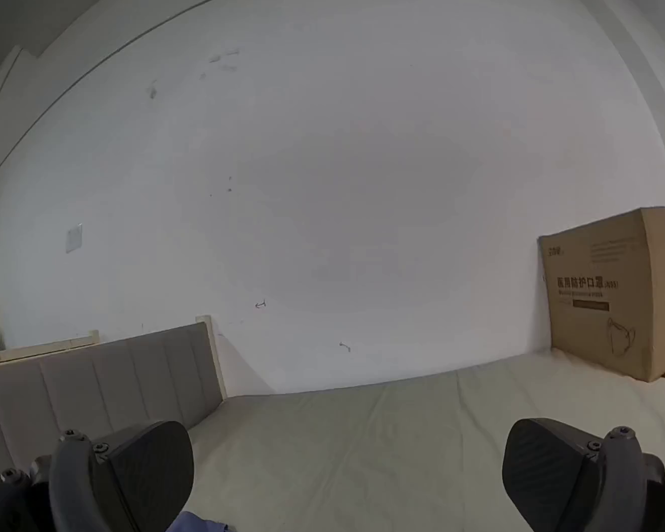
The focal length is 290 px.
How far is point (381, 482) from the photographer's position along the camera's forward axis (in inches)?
17.78

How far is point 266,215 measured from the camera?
122.1 cm

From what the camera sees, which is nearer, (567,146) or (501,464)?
(501,464)

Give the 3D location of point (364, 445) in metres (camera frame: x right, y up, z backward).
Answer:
(0.075, -0.446, -0.615)

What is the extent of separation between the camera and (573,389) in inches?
22.50

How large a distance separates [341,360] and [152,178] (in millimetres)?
1367

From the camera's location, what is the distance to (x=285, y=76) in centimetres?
126.4

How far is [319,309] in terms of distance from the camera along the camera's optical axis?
1.16 metres

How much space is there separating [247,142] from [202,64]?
76.3 cm

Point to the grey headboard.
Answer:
[77,392]

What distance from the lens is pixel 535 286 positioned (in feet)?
3.39

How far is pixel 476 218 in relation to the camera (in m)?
1.09

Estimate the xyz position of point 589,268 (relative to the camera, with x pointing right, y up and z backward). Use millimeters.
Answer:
(882, 6, -715)

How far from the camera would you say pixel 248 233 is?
1.23 meters

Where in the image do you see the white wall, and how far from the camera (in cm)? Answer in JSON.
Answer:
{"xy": [338, 209], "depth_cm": 117.7}

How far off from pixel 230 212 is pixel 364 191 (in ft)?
2.00

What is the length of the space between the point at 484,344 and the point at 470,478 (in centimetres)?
76.5

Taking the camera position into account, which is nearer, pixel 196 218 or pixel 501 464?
pixel 501 464

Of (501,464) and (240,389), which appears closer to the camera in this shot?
(501,464)
